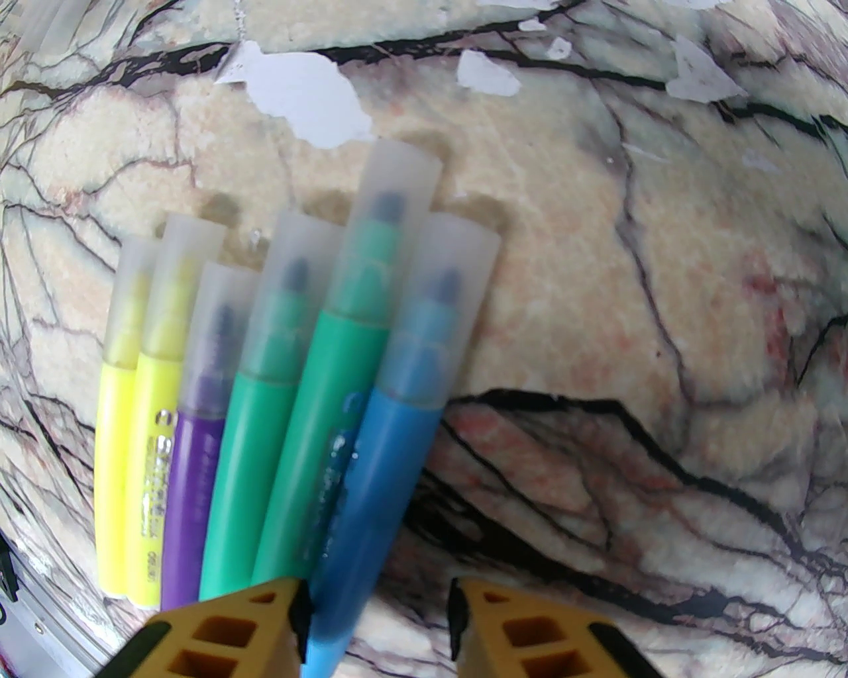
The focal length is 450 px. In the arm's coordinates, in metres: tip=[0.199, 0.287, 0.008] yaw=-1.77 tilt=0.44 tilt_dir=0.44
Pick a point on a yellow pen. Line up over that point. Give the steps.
Yellow pen: at (193, 241)
Spot straight below the gripper: (392, 563)
Error right in the image: about -0.051 m
Error up in the image: about 0.072 m
Image right, in the arm's axes = (cos(yaw), sin(yaw)) = (cos(-1.77), sin(-1.77)) = (-0.198, -0.980)
Image up, in the arm's axes = (-sin(yaw), cos(yaw)) = (0.980, -0.198)
Move = error right * image right + error up * image up = -0.051 * (-0.198, -0.980) + 0.072 * (0.980, -0.198) = (0.081, 0.036) m
New position = tip + move = (0.199, 0.287) + (0.081, 0.036) = (0.280, 0.323) m
Length of the move = sqrt(0.081^2 + 0.036^2) = 0.089 m
Lined up already (within 0.02 m)? 0.089 >= 0.02, so no
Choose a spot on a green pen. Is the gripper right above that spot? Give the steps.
Green pen: at (401, 175)
Spot straight below the gripper: (392, 563)
Error right in the image: about 0.002 m
Error up in the image: about 0.082 m
Image right, in the arm's axes = (cos(yaw), sin(yaw)) = (cos(-1.77), sin(-1.77)) = (-0.198, -0.980)
Image up, in the arm's axes = (-sin(yaw), cos(yaw)) = (0.980, -0.198)
Move = error right * image right + error up * image up = 0.002 * (-0.198, -0.980) + 0.082 * (0.980, -0.198) = (0.080, -0.018) m
New position = tip + move = (0.199, 0.287) + (0.080, -0.018) = (0.279, 0.269) m
Length of the move = sqrt(0.080^2 + (-0.018)^2) = 0.082 m
Lined up (within 0.02 m)? 0.082 >= 0.02, so no
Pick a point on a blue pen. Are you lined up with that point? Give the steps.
Blue pen: at (454, 255)
Spot straight below the gripper: (392, 563)
Error right in the image: about 0.011 m
Error up in the image: about 0.066 m
Image right, in the arm's axes = (cos(yaw), sin(yaw)) = (cos(-1.77), sin(-1.77)) = (-0.198, -0.980)
Image up, in the arm's axes = (-sin(yaw), cos(yaw)) = (0.980, -0.198)
Move = error right * image right + error up * image up = 0.011 * (-0.198, -0.980) + 0.066 * (0.980, -0.198) = (0.063, -0.024) m
New position = tip + move = (0.199, 0.287) + (0.063, -0.024) = (0.262, 0.263) m
Length of the move = sqrt(0.063^2 + (-0.024)^2) = 0.067 m
Lined up (within 0.02 m)? 0.067 >= 0.02, so no
